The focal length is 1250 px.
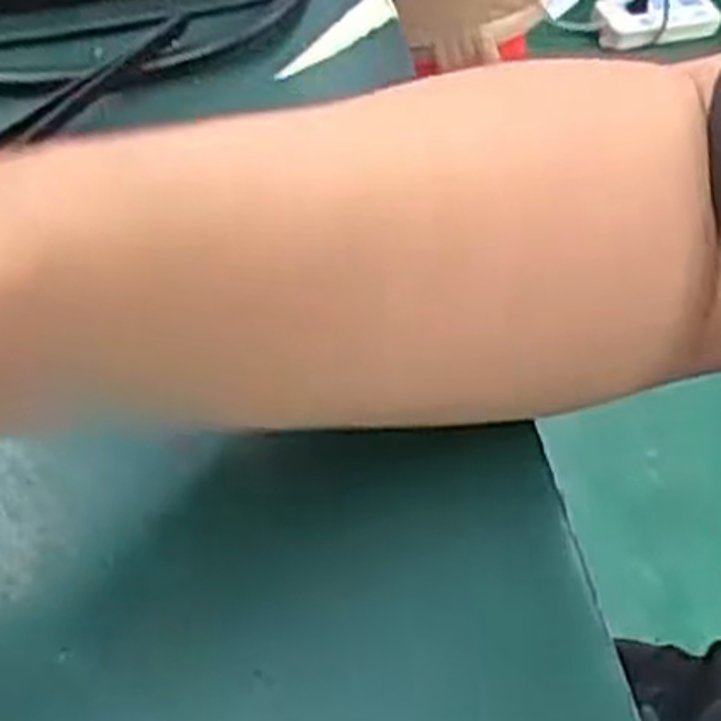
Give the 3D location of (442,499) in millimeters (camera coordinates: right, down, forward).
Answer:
(20, 33, 299)

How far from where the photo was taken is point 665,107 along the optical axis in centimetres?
32.2

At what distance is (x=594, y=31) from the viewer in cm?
161.7

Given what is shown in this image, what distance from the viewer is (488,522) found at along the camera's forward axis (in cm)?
30.1

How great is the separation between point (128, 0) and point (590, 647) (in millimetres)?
256

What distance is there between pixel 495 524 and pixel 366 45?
193 millimetres

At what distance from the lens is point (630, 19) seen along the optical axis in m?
1.614

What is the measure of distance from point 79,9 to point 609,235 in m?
0.207

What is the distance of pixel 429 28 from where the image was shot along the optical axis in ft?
2.794

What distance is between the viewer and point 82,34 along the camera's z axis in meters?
0.404

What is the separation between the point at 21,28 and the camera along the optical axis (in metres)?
0.401

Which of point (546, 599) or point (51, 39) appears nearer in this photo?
point (546, 599)

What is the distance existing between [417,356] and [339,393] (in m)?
0.022

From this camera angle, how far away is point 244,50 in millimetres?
411

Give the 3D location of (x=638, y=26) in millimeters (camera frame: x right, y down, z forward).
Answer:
(360, -434, 1632)

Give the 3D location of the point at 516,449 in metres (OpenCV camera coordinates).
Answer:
(0.038, 0.022, 0.311)

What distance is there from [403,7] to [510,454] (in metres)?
0.593

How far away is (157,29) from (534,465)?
0.654 ft

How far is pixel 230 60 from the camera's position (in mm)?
407
